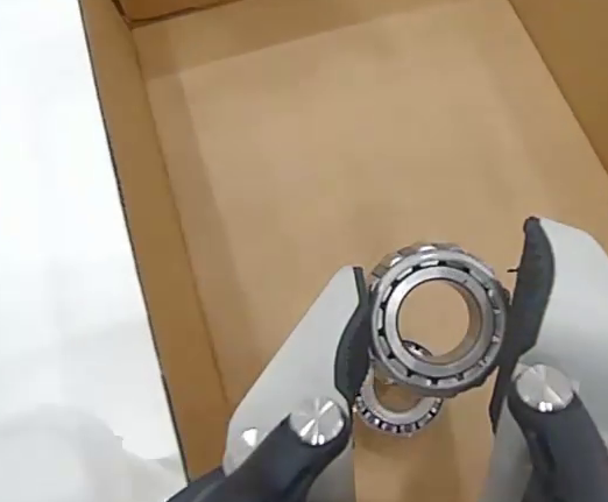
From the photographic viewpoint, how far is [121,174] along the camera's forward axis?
205 millimetres

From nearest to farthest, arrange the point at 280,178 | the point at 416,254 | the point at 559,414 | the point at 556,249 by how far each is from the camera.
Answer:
the point at 559,414 < the point at 556,249 < the point at 416,254 < the point at 280,178

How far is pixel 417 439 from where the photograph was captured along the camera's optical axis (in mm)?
212

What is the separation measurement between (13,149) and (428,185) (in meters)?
0.199

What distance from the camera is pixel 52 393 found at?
0.246 metres

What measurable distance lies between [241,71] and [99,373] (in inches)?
6.12

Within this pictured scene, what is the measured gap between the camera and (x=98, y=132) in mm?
291

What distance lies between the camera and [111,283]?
0.856 feet

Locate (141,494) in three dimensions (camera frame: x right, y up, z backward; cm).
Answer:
(-6.3, -9.3, -22.4)

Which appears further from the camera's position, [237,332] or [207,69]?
[207,69]

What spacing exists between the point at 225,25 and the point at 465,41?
12.4cm

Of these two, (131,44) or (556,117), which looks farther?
(131,44)

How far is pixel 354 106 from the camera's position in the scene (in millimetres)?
273

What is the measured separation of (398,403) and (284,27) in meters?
0.201

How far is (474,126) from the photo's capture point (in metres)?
0.261

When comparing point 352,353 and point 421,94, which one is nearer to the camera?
point 352,353

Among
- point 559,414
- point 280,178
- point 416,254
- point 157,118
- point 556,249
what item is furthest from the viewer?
point 157,118

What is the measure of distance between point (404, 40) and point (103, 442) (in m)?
0.231

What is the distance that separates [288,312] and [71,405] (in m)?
0.094

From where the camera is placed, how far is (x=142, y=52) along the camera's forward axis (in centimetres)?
30.2

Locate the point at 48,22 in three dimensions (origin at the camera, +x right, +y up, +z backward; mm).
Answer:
(-135, 121, -321)

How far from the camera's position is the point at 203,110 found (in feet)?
0.930

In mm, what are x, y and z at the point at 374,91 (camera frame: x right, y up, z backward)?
(33, 79, -276)
